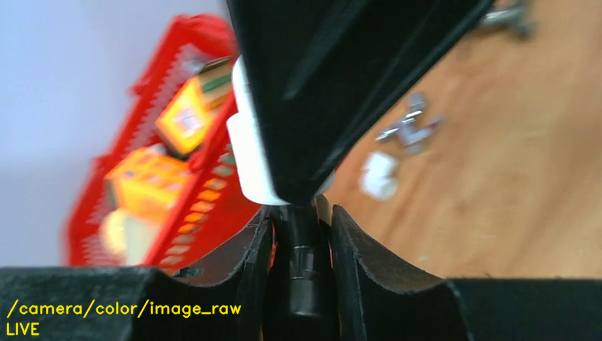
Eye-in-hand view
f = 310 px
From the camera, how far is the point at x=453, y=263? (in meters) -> 0.355 meters
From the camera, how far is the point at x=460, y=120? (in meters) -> 0.399 meters
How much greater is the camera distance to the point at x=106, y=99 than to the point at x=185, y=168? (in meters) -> 0.105 meters
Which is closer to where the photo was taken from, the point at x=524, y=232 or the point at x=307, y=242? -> The point at x=307, y=242
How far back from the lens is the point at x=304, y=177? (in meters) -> 0.096 meters
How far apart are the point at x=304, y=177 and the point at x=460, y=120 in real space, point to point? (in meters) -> 0.371 meters
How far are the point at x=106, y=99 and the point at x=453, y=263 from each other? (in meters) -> 0.619 meters
